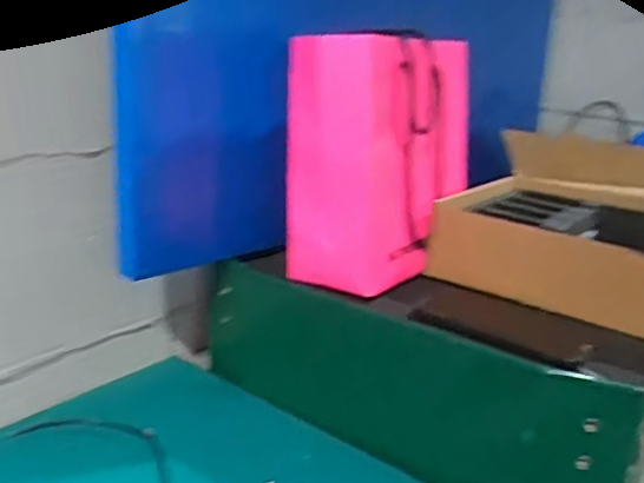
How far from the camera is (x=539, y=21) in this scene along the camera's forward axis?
1.160 m

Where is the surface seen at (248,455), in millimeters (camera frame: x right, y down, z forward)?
(-69, 200, 631)

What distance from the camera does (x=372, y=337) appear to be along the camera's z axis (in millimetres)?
671

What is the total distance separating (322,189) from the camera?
668 millimetres

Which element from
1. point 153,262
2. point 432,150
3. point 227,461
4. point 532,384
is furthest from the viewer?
point 153,262

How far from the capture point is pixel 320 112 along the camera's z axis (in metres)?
0.651

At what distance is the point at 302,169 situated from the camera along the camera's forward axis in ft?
2.226

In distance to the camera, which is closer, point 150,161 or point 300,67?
point 300,67

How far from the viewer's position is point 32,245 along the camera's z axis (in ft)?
2.081

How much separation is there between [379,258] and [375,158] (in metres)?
0.100

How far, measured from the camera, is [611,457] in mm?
546

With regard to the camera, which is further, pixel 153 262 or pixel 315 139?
pixel 153 262

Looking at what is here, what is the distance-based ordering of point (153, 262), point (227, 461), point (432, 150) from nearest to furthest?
point (227, 461) < point (432, 150) < point (153, 262)

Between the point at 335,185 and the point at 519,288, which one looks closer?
the point at 335,185

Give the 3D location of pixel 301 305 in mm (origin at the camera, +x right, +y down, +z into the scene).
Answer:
(-22, 67, 710)

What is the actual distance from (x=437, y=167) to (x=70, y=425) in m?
0.473

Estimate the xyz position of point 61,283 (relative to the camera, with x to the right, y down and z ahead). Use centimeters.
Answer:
(-25.5, 4.1, 66.4)

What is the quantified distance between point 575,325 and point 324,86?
335mm

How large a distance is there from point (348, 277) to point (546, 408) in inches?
8.78

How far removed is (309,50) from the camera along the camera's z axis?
64.3 centimetres

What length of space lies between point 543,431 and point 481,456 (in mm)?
92

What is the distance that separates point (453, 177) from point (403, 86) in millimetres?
152

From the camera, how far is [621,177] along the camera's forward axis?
3.001ft
